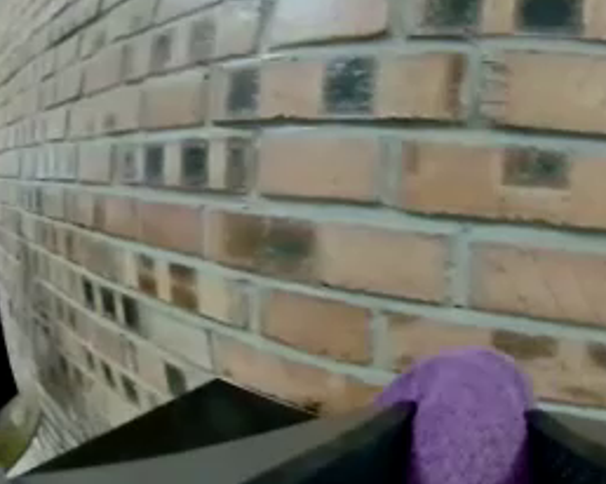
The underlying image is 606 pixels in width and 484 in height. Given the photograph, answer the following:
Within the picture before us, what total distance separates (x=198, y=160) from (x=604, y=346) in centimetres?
37.6

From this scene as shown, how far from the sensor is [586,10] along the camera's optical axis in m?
0.145

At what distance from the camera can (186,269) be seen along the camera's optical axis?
0.389m

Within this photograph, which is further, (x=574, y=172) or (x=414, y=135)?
(x=414, y=135)

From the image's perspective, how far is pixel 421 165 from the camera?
22.4cm

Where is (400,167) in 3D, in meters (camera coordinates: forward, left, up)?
(0.234, -0.064, 0.051)

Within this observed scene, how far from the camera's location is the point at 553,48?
0.162 metres

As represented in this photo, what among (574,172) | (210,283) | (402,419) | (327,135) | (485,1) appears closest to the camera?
(402,419)

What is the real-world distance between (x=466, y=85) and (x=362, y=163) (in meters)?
0.091

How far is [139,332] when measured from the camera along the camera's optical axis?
474 millimetres

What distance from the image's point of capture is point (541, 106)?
0.561 ft

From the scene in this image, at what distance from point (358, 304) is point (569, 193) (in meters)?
0.171

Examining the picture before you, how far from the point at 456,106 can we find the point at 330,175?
0.106m

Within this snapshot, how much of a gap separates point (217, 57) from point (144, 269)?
0.248 meters

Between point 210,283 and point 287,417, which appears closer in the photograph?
point 287,417

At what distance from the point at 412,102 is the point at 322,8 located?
0.117 m

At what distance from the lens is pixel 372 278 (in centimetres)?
25.7

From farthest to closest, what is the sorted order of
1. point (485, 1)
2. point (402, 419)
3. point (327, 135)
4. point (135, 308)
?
1. point (135, 308)
2. point (327, 135)
3. point (485, 1)
4. point (402, 419)

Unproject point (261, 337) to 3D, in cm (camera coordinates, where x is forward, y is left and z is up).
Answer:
(33.4, 3.9, -8.5)

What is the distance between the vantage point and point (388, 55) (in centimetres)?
23.1

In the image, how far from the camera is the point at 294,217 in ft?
0.963

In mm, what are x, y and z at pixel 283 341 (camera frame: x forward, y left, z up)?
(319, 20, -86)

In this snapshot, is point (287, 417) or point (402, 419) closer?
point (402, 419)
